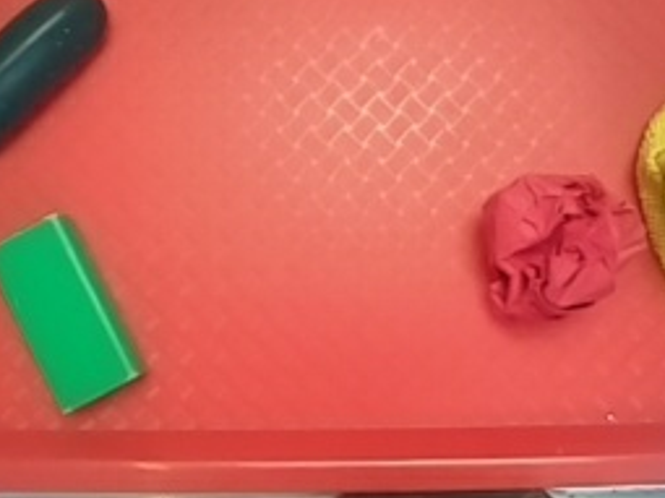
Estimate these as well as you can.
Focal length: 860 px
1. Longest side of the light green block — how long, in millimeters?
64 millimetres.
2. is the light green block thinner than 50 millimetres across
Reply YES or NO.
YES.
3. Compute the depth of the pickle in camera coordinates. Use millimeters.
291 millimetres.
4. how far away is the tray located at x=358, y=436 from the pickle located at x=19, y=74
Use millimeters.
169 millimetres.
